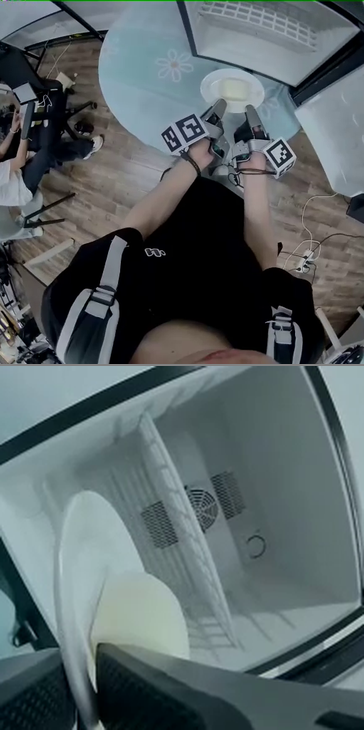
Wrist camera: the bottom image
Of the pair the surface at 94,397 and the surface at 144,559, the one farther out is the surface at 144,559.
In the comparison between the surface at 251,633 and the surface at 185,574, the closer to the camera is the surface at 251,633.
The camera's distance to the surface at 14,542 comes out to 24 cm.
